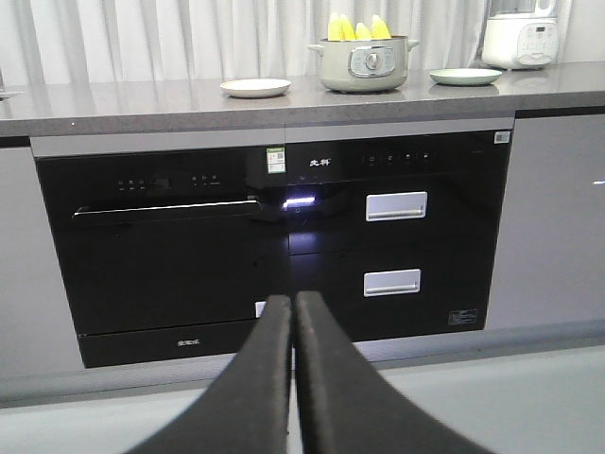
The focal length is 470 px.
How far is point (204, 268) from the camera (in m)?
1.257
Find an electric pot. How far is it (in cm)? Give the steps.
Pixel: (360, 65)
Edges: (320, 66), (407, 62)
Span in the image = √((407 − 320)² + (66 − 62)²) = 87 px
Physical span ≈ 23.0 cm
Distance from the camera = focal length × physical span / span in the image = 470 × 23.0 / 87 = 124.3 cm
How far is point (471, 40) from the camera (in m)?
1.731
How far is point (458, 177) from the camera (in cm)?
125.0
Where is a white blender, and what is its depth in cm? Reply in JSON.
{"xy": [522, 33], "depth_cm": 153.2}
